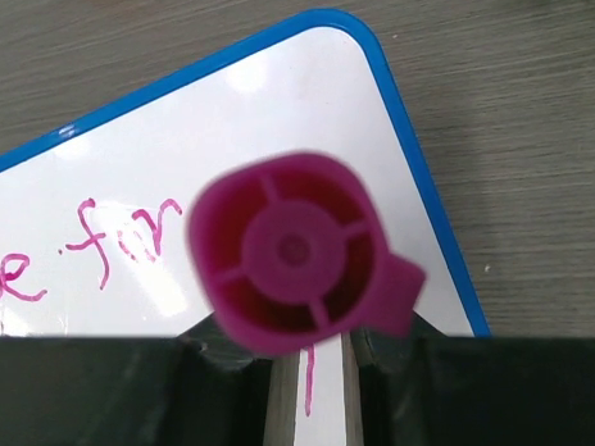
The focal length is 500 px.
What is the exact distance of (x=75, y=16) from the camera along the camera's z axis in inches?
18.05

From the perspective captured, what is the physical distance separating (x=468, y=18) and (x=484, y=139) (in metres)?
0.077

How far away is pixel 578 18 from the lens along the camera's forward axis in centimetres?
25.3

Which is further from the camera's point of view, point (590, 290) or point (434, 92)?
point (434, 92)

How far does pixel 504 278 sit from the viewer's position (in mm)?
245

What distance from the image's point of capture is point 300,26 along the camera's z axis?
167mm

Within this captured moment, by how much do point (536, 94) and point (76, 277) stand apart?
9.48 inches

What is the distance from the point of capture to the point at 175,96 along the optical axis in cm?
18.3

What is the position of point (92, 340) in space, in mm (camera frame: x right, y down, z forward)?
(-14, 8, 37)

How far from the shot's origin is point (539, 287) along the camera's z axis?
0.776 ft

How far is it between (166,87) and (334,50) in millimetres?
63

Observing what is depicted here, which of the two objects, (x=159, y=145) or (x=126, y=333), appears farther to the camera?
(x=126, y=333)

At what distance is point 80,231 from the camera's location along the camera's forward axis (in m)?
0.209

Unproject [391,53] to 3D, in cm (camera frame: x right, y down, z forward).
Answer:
(5.8, -10.5, 30.1)

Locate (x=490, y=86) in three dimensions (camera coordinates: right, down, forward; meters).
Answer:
(0.107, -0.076, 0.268)

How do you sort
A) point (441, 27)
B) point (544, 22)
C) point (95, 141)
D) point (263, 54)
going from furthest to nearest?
point (441, 27) → point (544, 22) → point (95, 141) → point (263, 54)

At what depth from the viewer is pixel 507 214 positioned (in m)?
0.250

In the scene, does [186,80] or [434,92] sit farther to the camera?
[434,92]

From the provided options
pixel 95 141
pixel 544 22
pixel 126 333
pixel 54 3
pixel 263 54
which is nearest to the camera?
pixel 263 54

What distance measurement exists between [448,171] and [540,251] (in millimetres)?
64

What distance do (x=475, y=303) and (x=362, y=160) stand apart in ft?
0.226

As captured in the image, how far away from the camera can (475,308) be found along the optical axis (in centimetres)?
18.7

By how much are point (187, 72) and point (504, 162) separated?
0.168 meters
